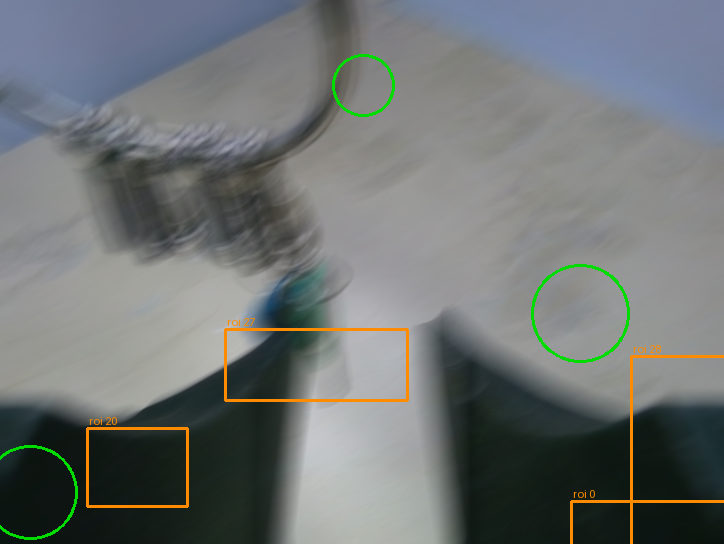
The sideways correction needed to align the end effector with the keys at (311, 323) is 1.7 centimeters left.
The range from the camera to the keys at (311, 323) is 14.0 centimeters.
